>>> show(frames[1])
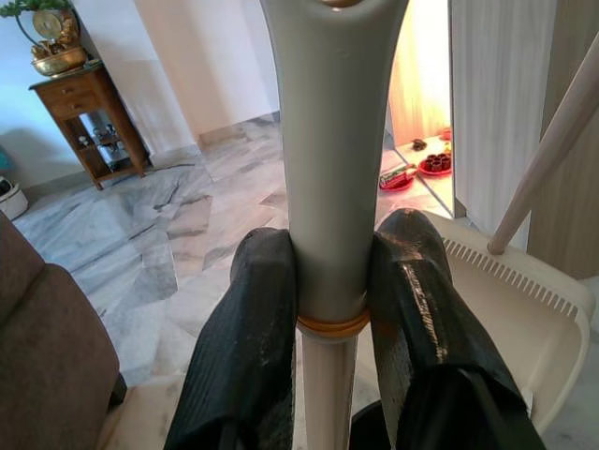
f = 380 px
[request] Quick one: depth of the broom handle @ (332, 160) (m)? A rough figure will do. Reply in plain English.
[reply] Somewhere near 0.07 m.
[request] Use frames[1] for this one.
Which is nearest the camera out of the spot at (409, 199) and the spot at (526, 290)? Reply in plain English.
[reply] It's the spot at (526, 290).
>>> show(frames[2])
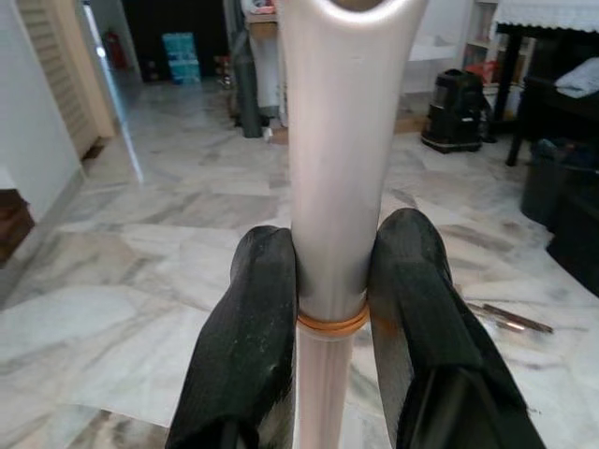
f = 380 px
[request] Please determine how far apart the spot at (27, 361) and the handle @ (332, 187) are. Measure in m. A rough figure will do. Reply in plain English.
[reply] approx 1.26 m
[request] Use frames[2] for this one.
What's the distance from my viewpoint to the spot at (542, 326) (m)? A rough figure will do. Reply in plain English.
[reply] Somewhere near 1.05 m.
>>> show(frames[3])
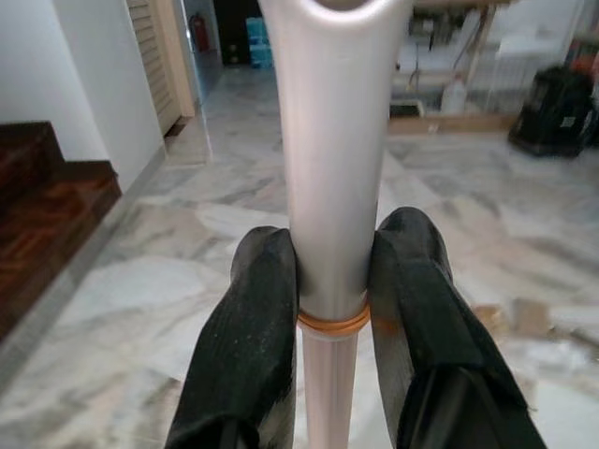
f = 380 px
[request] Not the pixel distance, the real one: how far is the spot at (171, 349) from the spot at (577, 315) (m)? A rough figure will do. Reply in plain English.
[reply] I get 1.12 m.
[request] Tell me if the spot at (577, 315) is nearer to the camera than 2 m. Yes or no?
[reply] Yes
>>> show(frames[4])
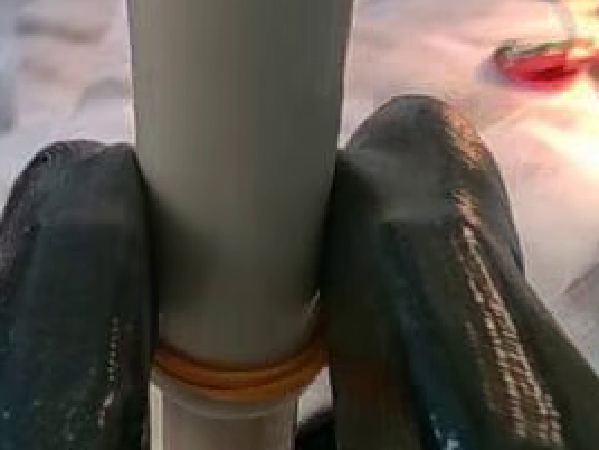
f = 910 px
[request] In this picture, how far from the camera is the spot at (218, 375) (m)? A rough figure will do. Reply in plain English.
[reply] I'd say 0.10 m.
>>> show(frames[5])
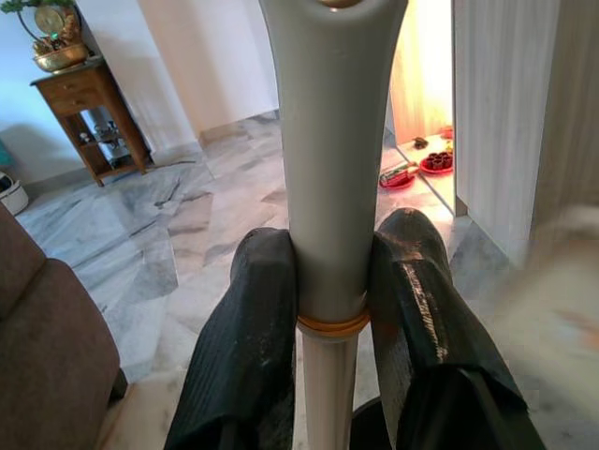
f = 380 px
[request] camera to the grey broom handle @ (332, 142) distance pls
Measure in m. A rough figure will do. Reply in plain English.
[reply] I'd estimate 0.07 m.
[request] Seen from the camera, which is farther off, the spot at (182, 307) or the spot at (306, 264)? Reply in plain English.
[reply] My answer is the spot at (182, 307).
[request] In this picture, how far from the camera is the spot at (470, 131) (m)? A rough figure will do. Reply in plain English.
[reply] Roughly 1.03 m from the viewpoint.
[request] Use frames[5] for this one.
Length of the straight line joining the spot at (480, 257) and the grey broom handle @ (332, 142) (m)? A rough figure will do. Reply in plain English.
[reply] They're about 1.15 m apart.
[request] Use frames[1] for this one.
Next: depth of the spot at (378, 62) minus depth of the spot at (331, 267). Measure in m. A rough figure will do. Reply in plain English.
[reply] Depth difference is -0.02 m.
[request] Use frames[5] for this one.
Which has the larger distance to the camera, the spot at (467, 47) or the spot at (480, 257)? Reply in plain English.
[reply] It's the spot at (480, 257).
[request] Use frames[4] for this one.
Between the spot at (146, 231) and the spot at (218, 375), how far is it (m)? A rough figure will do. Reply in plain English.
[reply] ~0.02 m
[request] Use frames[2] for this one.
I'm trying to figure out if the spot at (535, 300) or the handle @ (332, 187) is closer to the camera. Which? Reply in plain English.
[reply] The handle @ (332, 187) is in front.
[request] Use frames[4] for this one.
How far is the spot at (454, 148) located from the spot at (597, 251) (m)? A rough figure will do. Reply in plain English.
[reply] Best guess: 1.30 m.
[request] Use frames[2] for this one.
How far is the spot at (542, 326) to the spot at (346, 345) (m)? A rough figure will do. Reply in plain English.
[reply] Around 1.16 m, point to point.
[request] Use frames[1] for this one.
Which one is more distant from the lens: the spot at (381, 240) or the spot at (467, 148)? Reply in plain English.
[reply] The spot at (467, 148) is the more distant one.
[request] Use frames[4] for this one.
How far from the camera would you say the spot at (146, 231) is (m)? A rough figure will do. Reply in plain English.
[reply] Depth: 0.09 m.
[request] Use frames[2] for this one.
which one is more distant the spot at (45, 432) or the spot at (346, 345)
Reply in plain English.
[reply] The spot at (45, 432) is more distant.
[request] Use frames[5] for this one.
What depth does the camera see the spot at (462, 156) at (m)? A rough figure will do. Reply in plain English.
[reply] I'd estimate 1.12 m.
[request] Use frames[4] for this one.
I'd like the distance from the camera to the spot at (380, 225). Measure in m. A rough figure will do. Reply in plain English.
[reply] Roughly 0.08 m.
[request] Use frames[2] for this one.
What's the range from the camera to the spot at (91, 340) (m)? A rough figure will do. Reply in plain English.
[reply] 1.07 m, roughly.
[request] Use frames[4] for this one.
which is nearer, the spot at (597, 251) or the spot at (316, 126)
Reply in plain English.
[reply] Looks like the spot at (316, 126).
